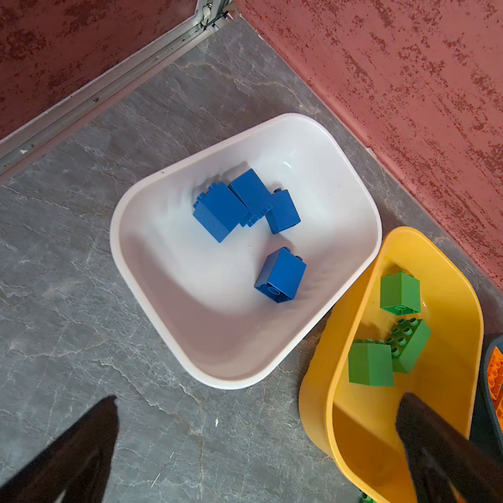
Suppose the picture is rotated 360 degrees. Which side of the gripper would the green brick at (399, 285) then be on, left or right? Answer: right
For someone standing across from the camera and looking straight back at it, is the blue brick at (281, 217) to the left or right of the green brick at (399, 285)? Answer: right
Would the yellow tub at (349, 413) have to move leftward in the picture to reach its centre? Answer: yes
